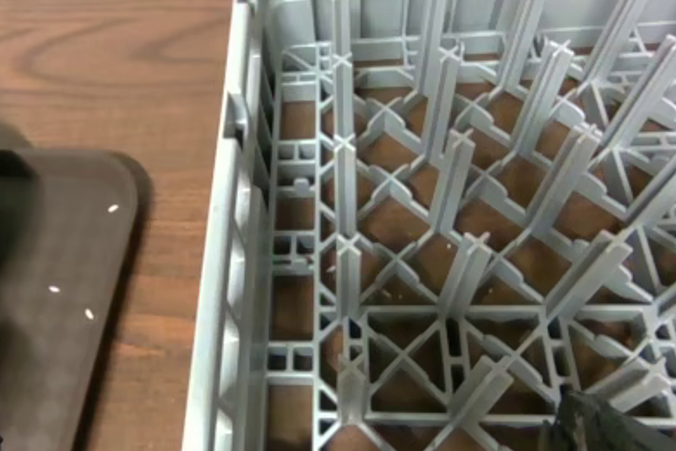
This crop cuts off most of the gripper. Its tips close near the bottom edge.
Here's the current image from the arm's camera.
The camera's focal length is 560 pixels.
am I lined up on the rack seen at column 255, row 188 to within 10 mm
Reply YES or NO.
NO.
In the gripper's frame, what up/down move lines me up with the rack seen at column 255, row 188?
Shift 2.9 cm down.
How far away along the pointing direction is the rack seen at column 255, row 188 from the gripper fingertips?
That'd be 20.9 cm.
